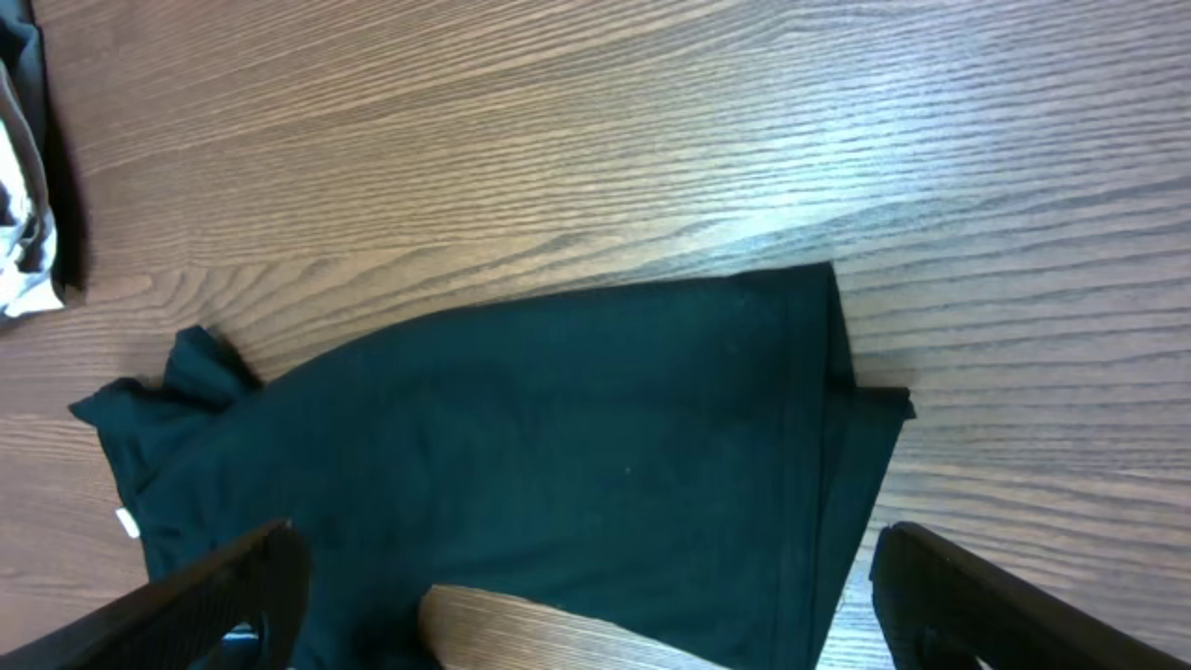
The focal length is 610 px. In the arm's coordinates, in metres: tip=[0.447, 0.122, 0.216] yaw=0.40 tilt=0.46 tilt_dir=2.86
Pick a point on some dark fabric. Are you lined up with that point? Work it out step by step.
Dark fabric: pixel (602, 453)
Going straight down, the gripper lands at: (753, 345)
Offset right in the image ≈ -0.080 m
Offset up in the image ≈ -0.067 m
Image right, in the arm's axes = (cos(yaw), sin(yaw)) = (cos(0.40), sin(0.40)) = (0.921, 0.389)
Image up, in the arm's axes = (-sin(yaw), cos(yaw)) = (-0.389, 0.921)
Move = offset right × image right + offset up × image up = -0.080 × (0.921, 0.389) + (-0.067) × (-0.389, 0.921) = (-0.048, -0.093) m
Target = tip + move = (0.447, 0.122) + (-0.048, -0.093) = (0.399, 0.029) m
Distance to move = √((-0.048)² + (-0.093)²) = 0.105 m
Lined up (within 0.02 m)? 0.105 ≥ 0.02, so no
